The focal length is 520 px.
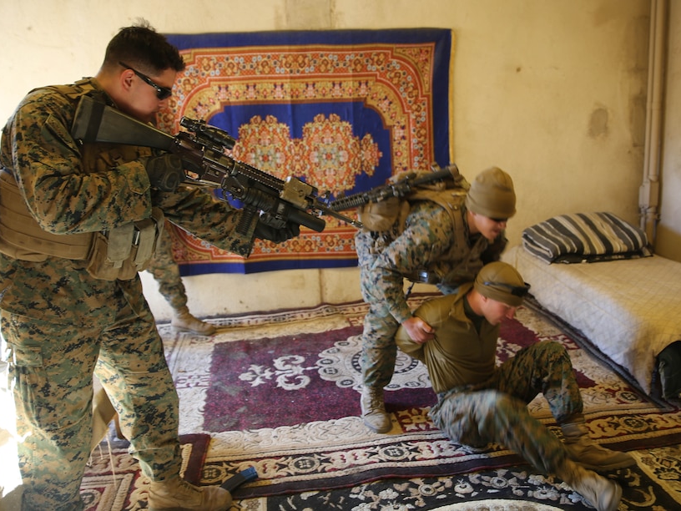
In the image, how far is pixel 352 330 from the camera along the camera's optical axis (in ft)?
11.6

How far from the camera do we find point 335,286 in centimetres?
398

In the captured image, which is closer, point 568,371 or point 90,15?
point 568,371

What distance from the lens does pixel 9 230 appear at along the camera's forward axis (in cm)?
151

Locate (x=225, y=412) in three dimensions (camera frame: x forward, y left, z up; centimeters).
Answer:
(264, 57, -78)

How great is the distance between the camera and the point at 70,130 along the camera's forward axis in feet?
4.96

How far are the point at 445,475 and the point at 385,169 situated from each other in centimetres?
234

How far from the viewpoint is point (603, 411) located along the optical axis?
2.39m

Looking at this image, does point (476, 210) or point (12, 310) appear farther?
point (476, 210)

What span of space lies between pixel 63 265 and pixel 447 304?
134 cm

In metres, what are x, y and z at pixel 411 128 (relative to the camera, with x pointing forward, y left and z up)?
(3.75, -0.52, 0.92)

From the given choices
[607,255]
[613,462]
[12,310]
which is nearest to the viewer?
[12,310]

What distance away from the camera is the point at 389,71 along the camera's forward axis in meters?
3.66

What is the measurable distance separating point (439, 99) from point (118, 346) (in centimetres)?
284

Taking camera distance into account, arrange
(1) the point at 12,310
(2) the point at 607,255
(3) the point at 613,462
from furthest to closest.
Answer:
(2) the point at 607,255, (3) the point at 613,462, (1) the point at 12,310

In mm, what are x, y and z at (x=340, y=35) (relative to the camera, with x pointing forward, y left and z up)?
(3589, -8, 1514)

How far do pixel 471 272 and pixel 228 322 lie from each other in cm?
206

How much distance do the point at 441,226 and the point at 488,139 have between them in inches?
78.7

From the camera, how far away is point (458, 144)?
384 centimetres

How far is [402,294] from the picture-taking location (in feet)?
7.15

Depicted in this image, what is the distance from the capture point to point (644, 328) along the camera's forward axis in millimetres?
2498

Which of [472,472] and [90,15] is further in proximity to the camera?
[90,15]

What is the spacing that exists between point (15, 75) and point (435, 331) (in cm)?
325
